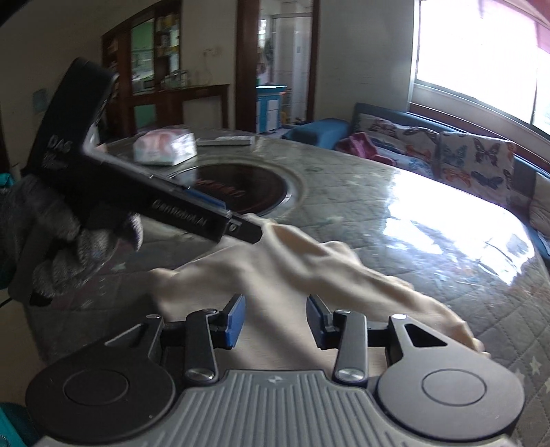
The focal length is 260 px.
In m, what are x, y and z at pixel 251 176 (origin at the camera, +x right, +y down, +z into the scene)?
(-0.045, -0.113, 0.461)

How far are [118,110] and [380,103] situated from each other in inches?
147.22

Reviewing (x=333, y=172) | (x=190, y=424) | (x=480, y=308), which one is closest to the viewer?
(x=190, y=424)

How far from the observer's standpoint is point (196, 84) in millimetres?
2379

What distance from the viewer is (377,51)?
144.7cm

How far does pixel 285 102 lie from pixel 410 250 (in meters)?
4.156

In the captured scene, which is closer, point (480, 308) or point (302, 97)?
point (480, 308)

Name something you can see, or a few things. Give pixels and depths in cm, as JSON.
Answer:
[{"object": "tissue pack", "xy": [165, 146], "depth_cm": 47.4}, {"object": "garment", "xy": [309, 264], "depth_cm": 24.1}]

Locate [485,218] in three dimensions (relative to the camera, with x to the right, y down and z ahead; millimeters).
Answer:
(419, -39, 379)

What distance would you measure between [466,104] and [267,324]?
2.690 m

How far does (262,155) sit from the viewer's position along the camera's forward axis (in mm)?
565

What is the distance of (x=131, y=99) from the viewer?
206.5 cm

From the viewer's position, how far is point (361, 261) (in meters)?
0.280

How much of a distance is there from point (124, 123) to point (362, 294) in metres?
4.084

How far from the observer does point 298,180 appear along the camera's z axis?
45.3 cm

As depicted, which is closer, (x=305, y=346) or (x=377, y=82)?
(x=305, y=346)

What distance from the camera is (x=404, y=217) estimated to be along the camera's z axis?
1.188 feet

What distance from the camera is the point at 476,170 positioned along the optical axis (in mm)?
1284
